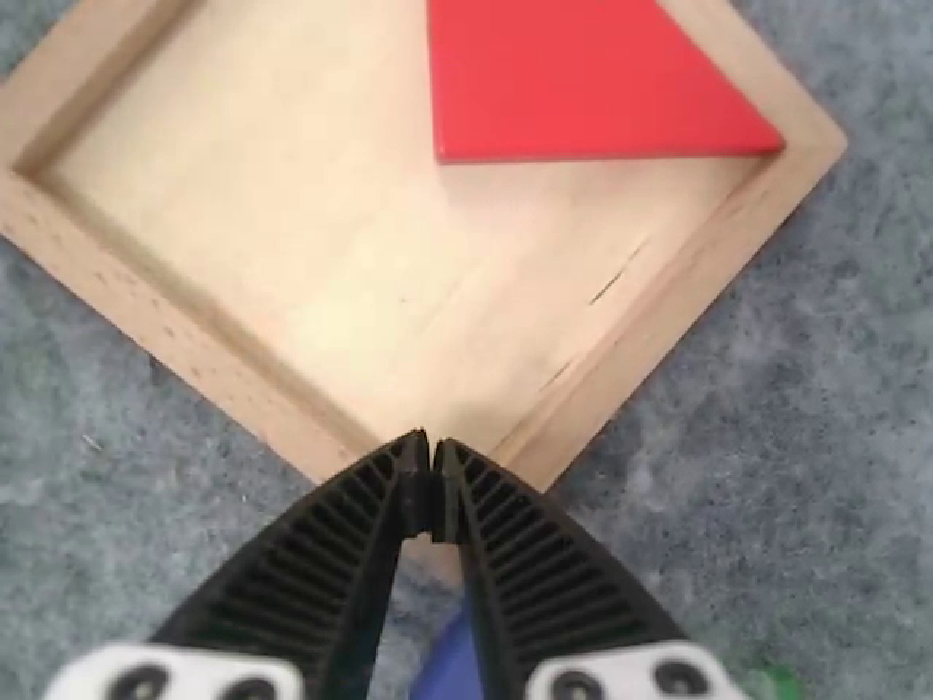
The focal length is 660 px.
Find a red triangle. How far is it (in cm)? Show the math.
Location: (585, 80)
Opposite edges: (430, 82), (723, 74)
Size in pixels = √((723 − 430)² + (82 − 74)²) = 293 px
Actual size ≈ 5.6 cm
Distance = focal length × actual size / size in pixels = 660 × 5.6 / 293 = 12.6 cm
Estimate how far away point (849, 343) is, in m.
0.15
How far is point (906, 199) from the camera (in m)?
0.15
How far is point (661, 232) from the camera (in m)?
0.14
